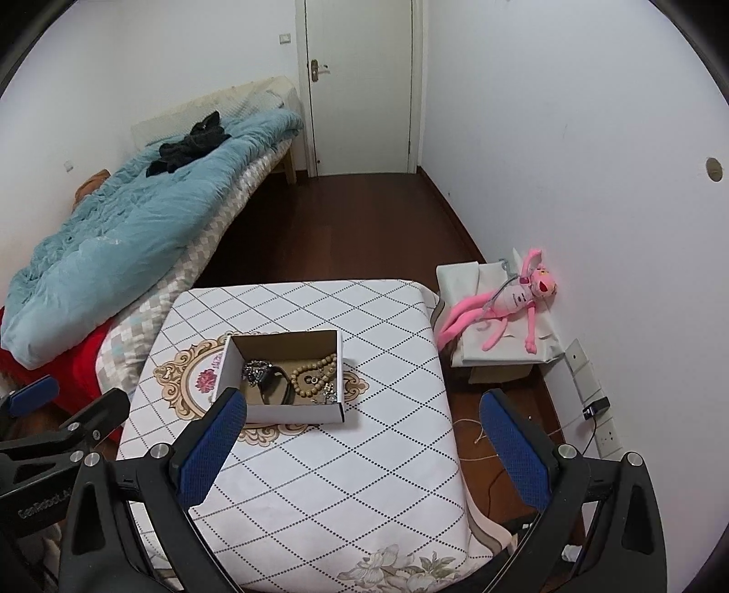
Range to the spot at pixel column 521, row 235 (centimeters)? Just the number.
88.5
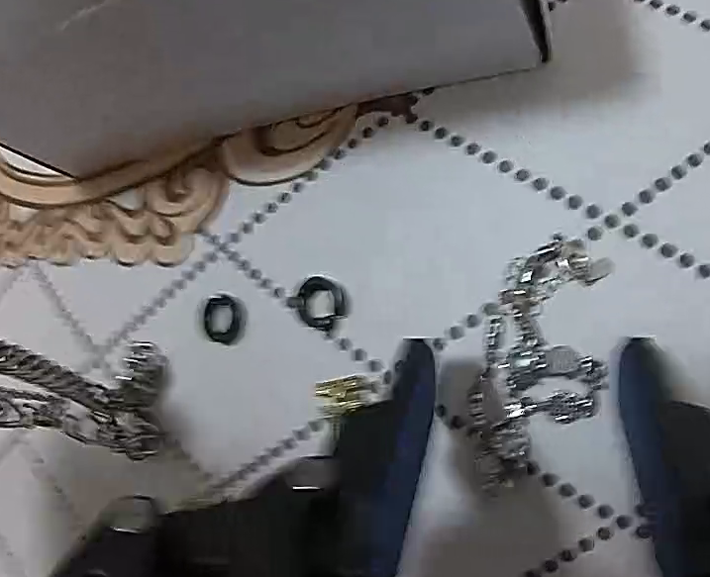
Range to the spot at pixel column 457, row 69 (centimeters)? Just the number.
14.2
